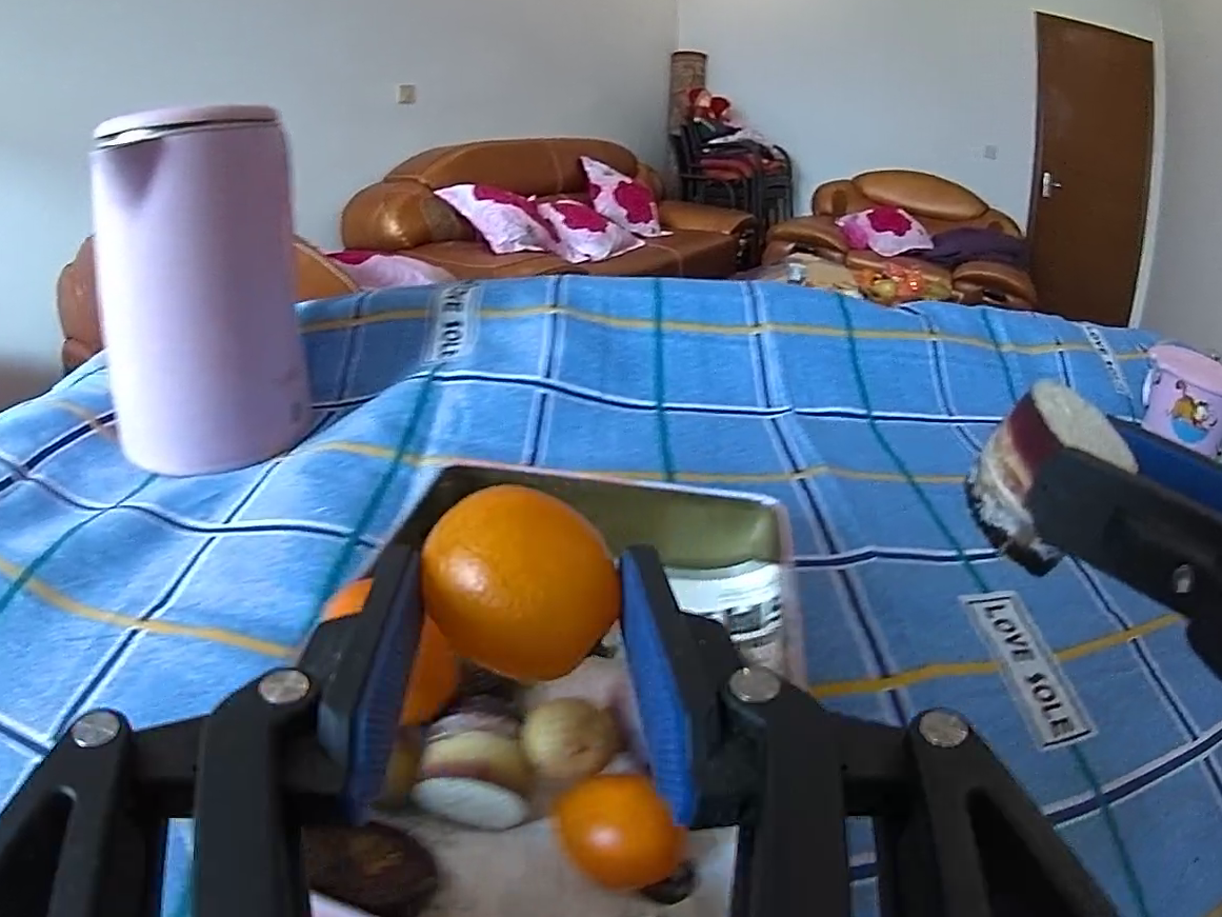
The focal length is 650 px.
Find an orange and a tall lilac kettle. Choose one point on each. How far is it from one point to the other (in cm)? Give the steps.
Orange: pixel (517, 576), depth ≈ 10.9 cm
Tall lilac kettle: pixel (189, 186), depth ≈ 30.0 cm
Offset in the image plane ≈ 22.9 cm
Depth offset = 30.0 − 10.9 = 19.1 cm
Distance = √(offset in the image plane² + depth offset²) = √(22.9² + 19.1²) = 29.8 cm
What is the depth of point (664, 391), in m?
0.436
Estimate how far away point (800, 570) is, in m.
0.275
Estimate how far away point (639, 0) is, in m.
3.651
